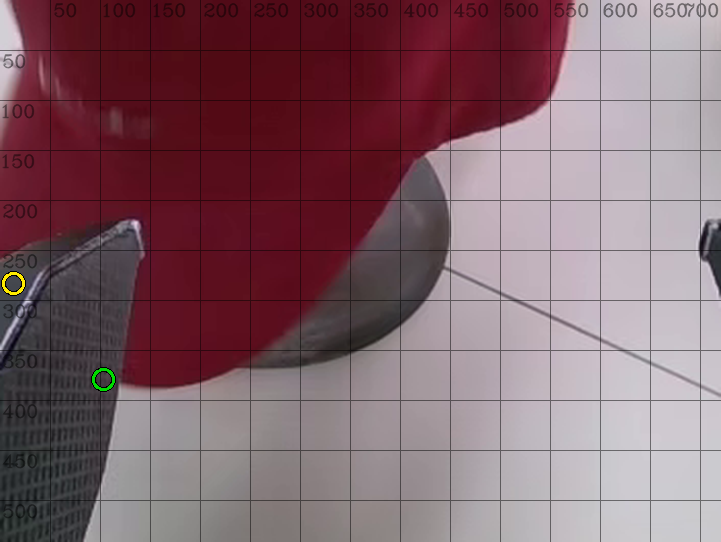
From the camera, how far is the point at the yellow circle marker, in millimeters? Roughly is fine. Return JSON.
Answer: {"value_mm": 72}
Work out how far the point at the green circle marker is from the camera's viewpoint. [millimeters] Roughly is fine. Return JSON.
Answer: {"value_mm": 86}
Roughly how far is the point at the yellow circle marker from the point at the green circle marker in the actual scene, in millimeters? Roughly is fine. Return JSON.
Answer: {"value_mm": 18}
